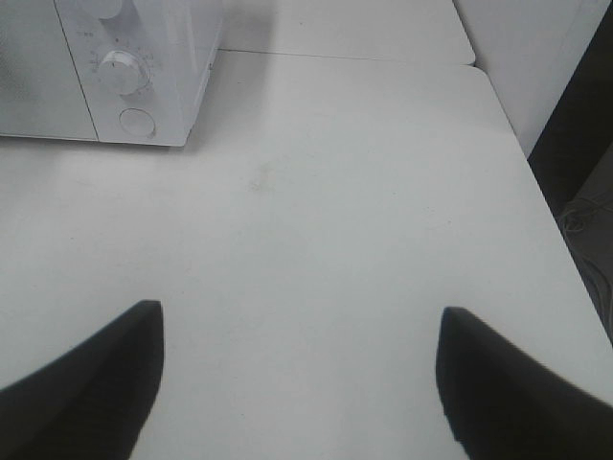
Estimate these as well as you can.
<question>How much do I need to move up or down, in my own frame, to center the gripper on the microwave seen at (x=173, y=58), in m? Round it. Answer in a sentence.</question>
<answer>In the wrist view, the vertical jog that puts the tool tip in line with the microwave seen at (x=173, y=58) is 0.05 m up.</answer>
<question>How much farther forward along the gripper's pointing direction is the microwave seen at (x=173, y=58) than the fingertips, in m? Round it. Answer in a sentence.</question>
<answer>The gripper's remaining advance to be level with the microwave seen at (x=173, y=58) is 0.38 m.</answer>
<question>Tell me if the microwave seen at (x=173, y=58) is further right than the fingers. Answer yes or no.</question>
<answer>No.</answer>
